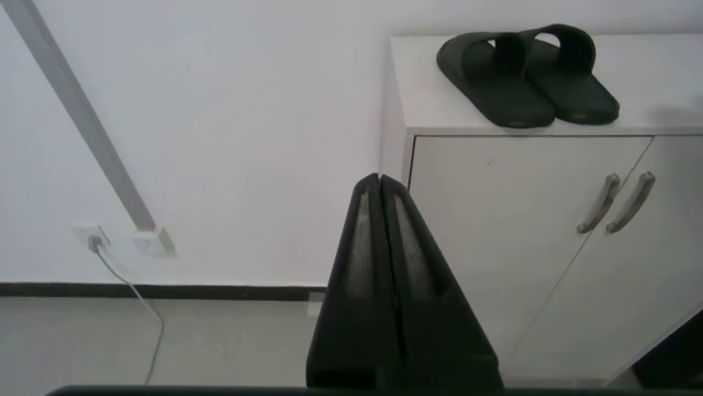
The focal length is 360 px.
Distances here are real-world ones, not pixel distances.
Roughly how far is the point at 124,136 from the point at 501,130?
73.0cm

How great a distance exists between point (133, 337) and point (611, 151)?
1.217 m

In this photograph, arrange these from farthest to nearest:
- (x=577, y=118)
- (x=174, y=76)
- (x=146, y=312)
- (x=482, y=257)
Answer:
(x=146, y=312), (x=174, y=76), (x=482, y=257), (x=577, y=118)

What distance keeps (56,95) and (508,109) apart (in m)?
0.800

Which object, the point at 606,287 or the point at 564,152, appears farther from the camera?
the point at 606,287

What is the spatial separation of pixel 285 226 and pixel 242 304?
14.38 inches

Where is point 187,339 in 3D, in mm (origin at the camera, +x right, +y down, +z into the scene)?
(-465, 396, 1044)

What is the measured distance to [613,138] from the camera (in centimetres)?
39.0

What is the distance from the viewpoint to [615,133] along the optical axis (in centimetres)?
38.8

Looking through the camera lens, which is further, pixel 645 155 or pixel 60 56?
pixel 60 56

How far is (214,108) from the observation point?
703 millimetres

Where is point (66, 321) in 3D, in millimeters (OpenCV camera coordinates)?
(-846, 357, 1078)

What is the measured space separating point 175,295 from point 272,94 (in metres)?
0.767

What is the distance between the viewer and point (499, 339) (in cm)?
70.9

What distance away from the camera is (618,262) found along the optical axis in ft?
1.774

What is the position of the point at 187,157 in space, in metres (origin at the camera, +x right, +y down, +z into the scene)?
(-0.347, -0.099, 0.781)

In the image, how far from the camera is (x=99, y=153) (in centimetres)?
75.3

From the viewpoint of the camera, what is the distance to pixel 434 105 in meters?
0.410

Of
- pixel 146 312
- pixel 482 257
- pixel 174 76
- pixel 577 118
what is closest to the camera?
pixel 577 118

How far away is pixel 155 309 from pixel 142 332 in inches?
2.91

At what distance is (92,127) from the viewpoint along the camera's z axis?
0.716m

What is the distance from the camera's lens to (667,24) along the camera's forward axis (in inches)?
23.63

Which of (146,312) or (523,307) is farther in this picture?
(146,312)
